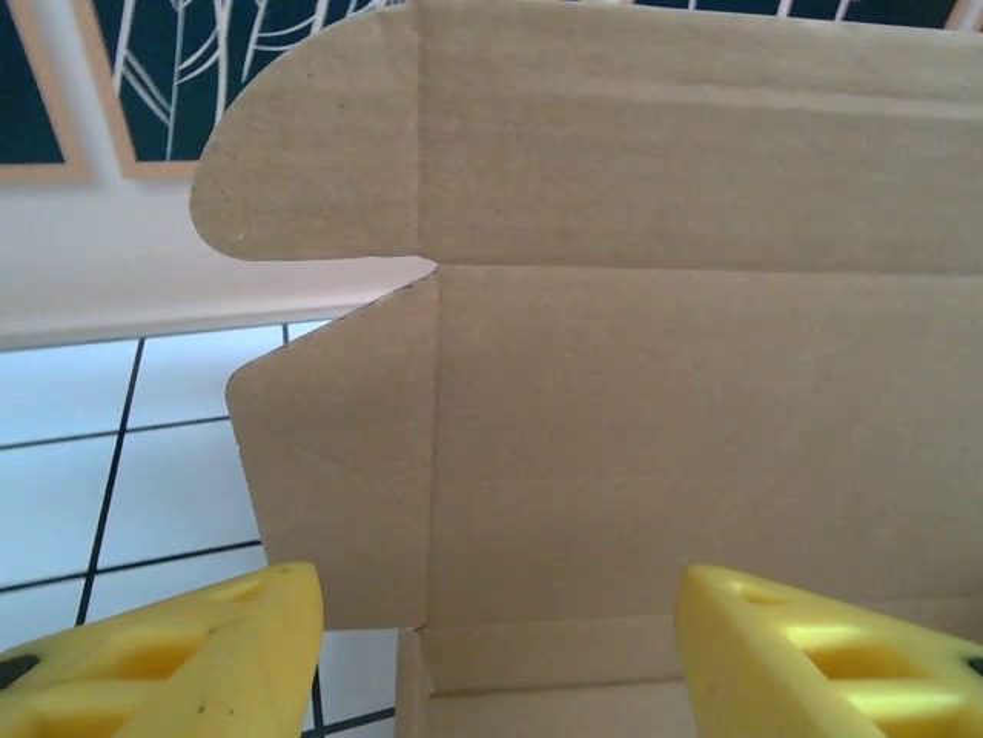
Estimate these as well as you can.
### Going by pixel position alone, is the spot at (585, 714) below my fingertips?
yes

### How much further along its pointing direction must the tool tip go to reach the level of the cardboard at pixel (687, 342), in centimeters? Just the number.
7.0

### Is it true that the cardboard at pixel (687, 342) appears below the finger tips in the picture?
no

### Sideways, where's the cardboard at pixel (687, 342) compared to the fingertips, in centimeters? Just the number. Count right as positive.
4.8

